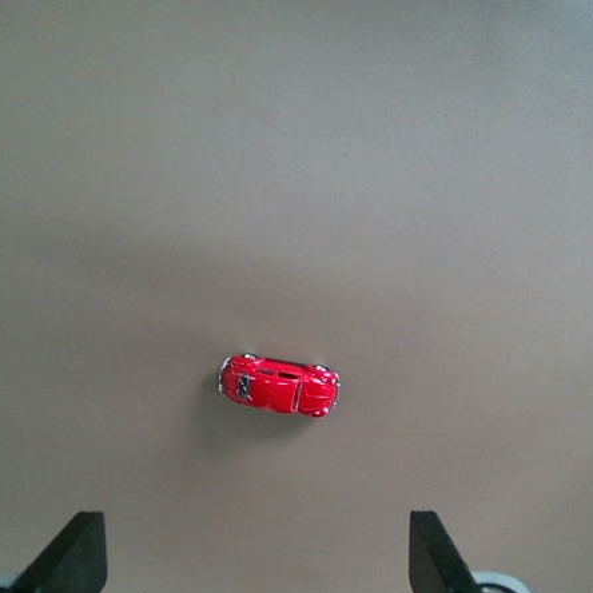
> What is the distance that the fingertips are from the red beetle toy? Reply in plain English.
The gap from the gripper tips to the red beetle toy is around 29.6 centimeters.
